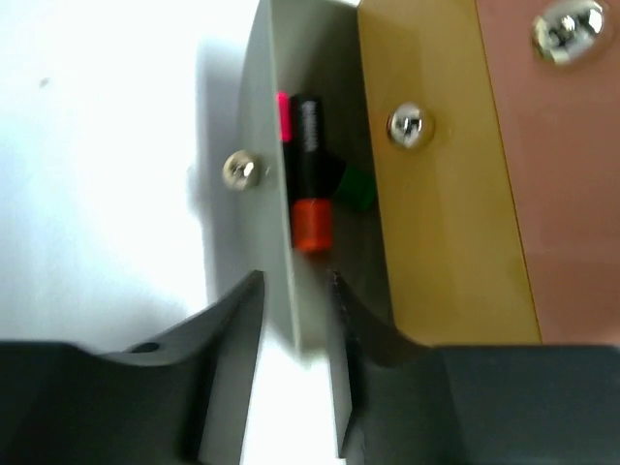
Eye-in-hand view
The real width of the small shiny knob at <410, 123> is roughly 0.022 m.
